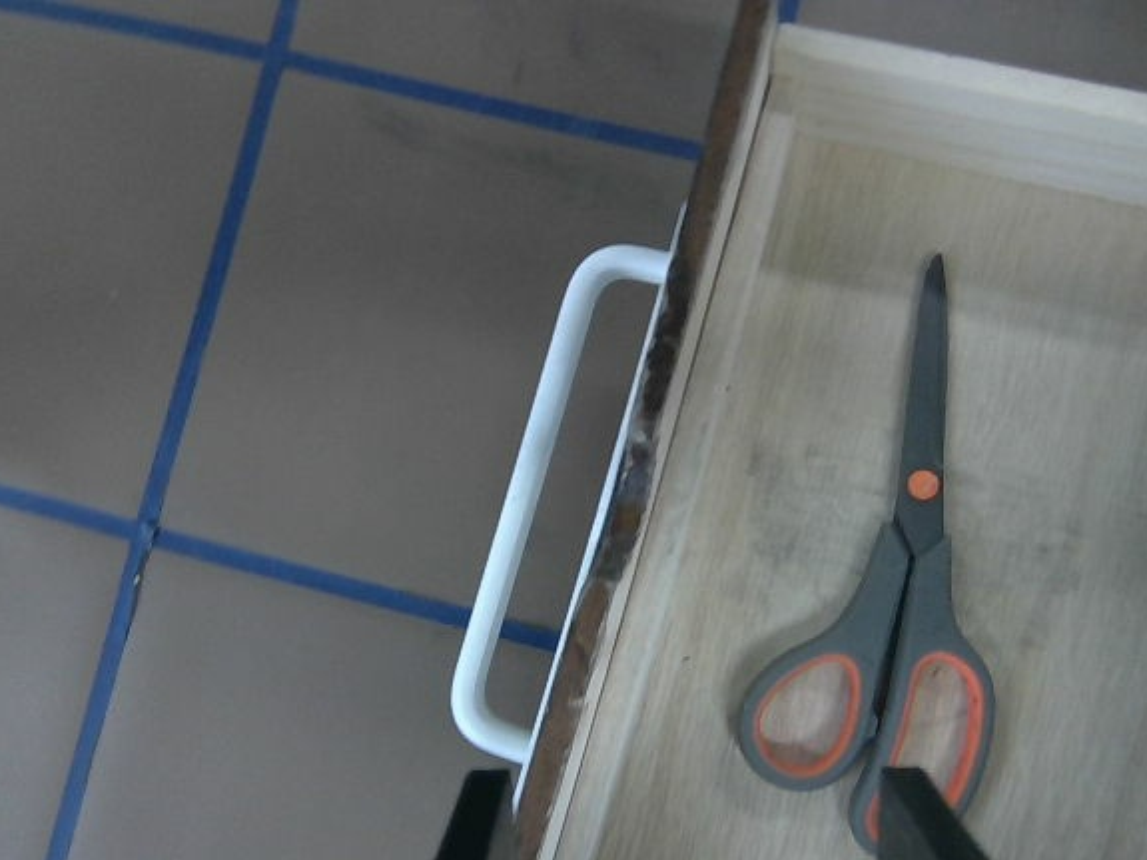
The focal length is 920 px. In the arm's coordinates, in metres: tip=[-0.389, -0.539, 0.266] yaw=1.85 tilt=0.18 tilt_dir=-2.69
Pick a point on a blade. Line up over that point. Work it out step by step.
Blade: at (920, 517)
Where the gripper would land: (673, 680)
Offset right in the image ≈ 0.082 m
Offset up in the image ≈ 0.054 m
Image right, in the arm's axes = (cos(yaw), sin(yaw)) = (cos(1.85), sin(1.85)) = (-0.276, 0.961)
Image up, in the arm's axes = (-sin(yaw), cos(yaw)) = (-0.961, -0.276)
Move = offset right × image right + offset up × image up = 0.082 × (-0.276, 0.961) + 0.054 × (-0.961, -0.276) = (-0.075, 0.064) m
Target = tip + move = (-0.389, -0.539) + (-0.075, 0.064) = (-0.464, -0.475) m
Distance to move = √((-0.075)² + 0.064²) = 0.099 m
Already lined up (within 0.02 m)? 0.099 ≥ 0.02, so no
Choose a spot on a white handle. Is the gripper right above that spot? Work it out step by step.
White handle: at (641, 264)
Where the gripper would land: (673, 680)
Offset right in the image ≈ -0.009 m
Offset up in the image ≈ 0.136 m
Image right, in the arm's axes = (cos(yaw), sin(yaw)) = (cos(1.85), sin(1.85)) = (-0.276, 0.961)
Image up, in the arm's axes = (-sin(yaw), cos(yaw)) = (-0.961, -0.276)
Move = offset right × image right + offset up × image up = -0.009 × (-0.276, 0.961) + 0.136 × (-0.961, -0.276) = (-0.128, -0.046) m
Target = tip + move = (-0.389, -0.539) + (-0.128, -0.046) = (-0.517, -0.585) m
Distance to move = √((-0.128)² + (-0.046)²) = 0.136 m
Lined up (within 0.02 m)? 0.136 ≥ 0.02, so no
